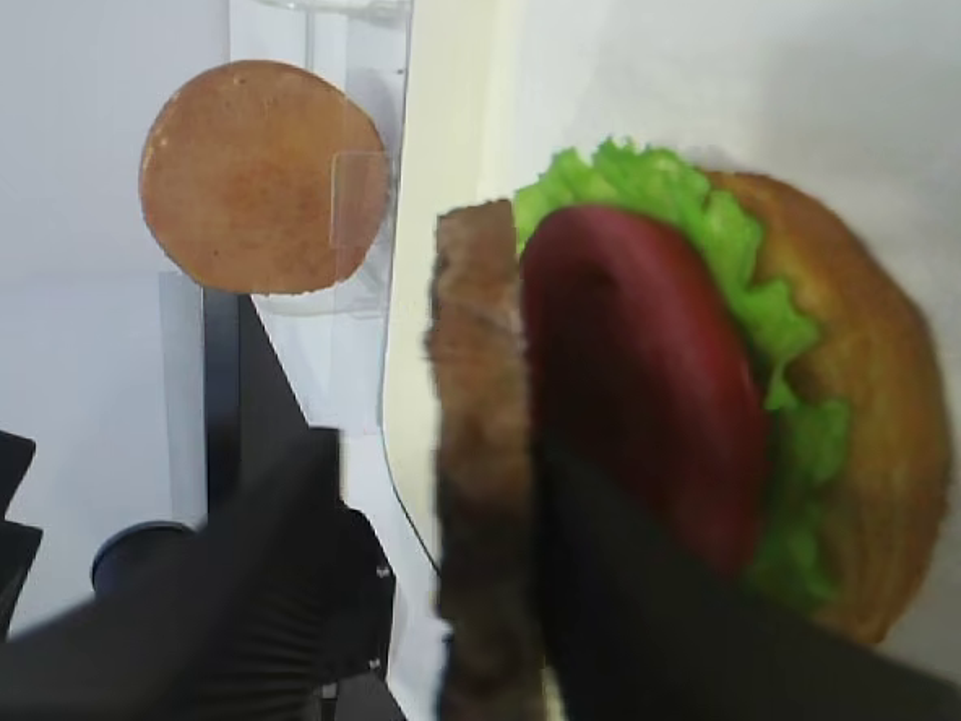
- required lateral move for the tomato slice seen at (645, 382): right
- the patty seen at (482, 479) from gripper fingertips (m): 0.02
